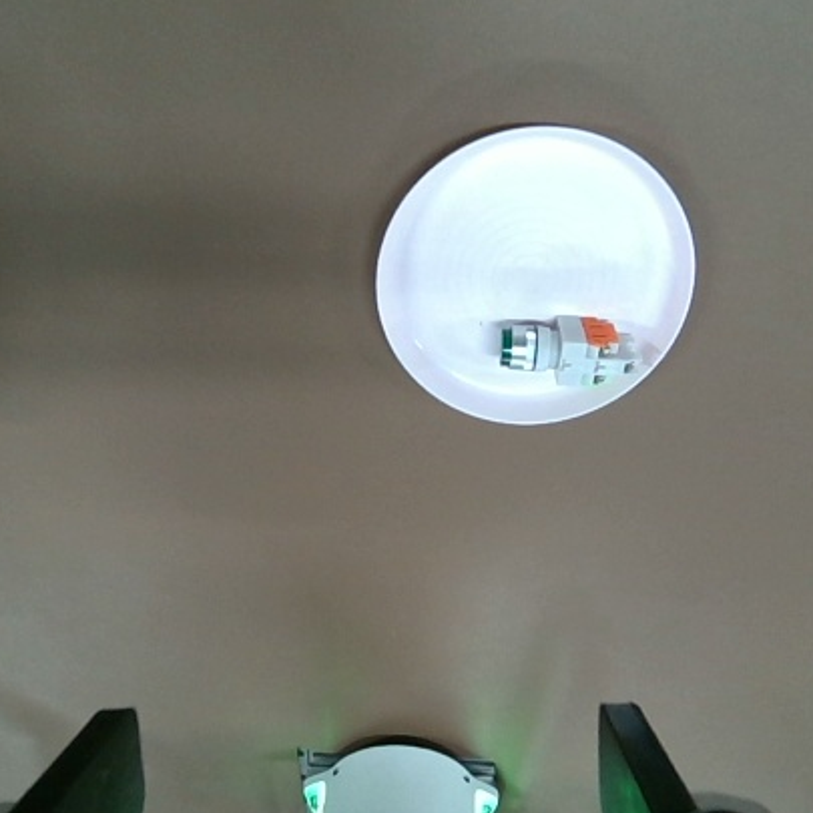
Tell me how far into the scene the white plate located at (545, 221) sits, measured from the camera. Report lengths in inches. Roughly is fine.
Around 18 inches
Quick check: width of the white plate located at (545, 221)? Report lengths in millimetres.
Around 186 millimetres
